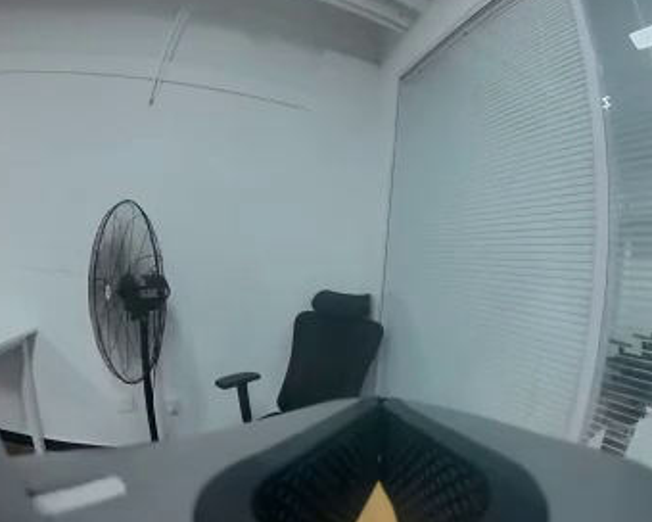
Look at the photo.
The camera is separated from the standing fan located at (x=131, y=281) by 3.9 feet.
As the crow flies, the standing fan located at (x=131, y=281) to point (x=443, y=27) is 6.1 feet.
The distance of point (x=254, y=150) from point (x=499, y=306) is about 4.7 feet.
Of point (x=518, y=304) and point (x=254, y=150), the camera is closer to point (x=518, y=304).
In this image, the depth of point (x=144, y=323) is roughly 4.1 feet.
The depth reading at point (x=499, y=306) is 2.6 feet.
